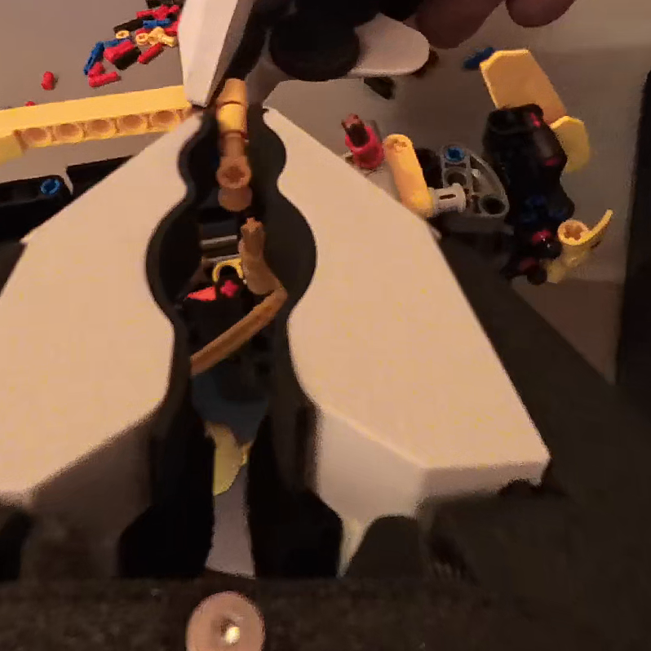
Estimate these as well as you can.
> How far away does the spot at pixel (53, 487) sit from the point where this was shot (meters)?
roughly 0.066 meters
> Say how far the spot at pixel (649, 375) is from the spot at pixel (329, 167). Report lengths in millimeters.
roughly 158 millimeters
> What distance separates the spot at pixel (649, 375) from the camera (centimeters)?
roughly 22.7 centimeters
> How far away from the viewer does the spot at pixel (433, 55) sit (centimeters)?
roughly 31.7 centimeters
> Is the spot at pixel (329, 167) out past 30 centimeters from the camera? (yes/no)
no
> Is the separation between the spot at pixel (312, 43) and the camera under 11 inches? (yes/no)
yes
